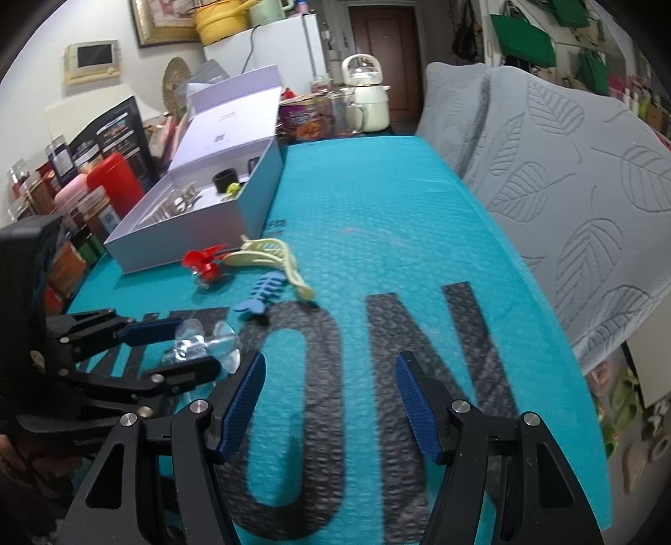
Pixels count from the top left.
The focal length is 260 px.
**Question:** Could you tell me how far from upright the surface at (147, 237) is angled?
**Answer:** about 3°

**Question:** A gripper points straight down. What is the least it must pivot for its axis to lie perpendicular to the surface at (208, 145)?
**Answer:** about 22°

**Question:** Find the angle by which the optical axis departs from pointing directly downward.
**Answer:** about 45°

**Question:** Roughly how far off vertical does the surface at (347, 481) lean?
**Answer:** about 90°

